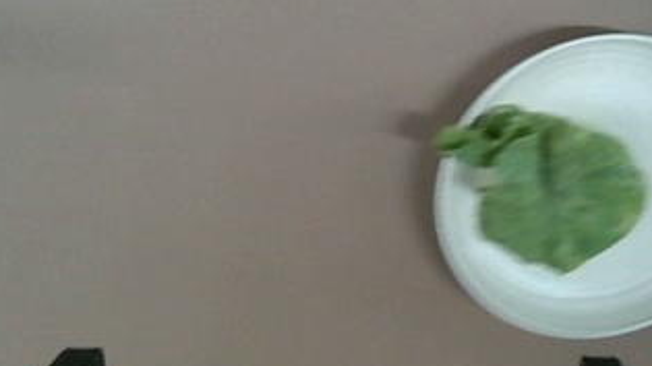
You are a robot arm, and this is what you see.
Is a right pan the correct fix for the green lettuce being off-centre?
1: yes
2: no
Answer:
1
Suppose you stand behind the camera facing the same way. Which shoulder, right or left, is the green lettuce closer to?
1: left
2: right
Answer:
2
